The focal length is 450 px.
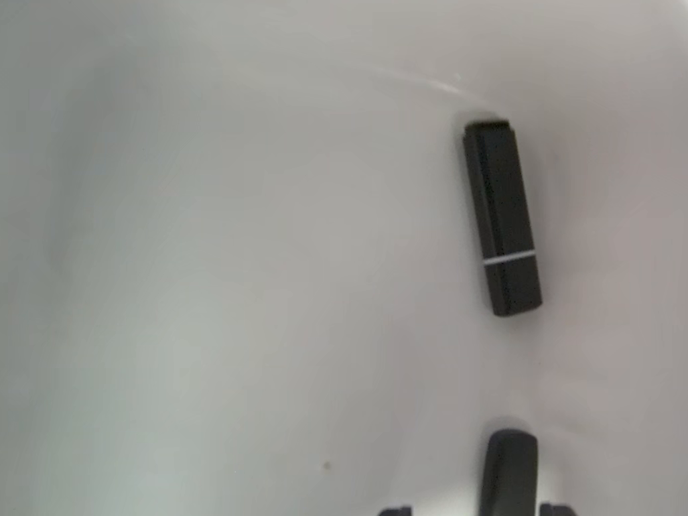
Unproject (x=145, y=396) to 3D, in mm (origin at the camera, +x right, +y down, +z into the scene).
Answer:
(-47, 32, 126)

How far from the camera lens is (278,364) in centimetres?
13.1

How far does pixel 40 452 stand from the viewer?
122 millimetres

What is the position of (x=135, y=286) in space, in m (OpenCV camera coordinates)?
(-0.048, 0.007, 0.127)

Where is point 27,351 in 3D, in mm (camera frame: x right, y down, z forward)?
(-68, 20, 121)

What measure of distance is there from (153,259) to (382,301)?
5.9cm

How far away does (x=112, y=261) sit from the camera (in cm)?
12.6

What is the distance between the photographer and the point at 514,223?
135 mm

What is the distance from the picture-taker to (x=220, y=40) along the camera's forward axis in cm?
12.9

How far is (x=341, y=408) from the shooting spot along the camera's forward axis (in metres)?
0.13

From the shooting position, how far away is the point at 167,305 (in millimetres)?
128

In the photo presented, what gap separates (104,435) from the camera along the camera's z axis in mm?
124

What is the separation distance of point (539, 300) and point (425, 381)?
4.4cm

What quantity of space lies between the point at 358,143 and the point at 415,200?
23 mm

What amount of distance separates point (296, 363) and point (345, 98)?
0.07 m

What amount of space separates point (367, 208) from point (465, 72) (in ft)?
0.15

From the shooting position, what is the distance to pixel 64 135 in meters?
0.12

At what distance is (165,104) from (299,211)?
0.130 ft
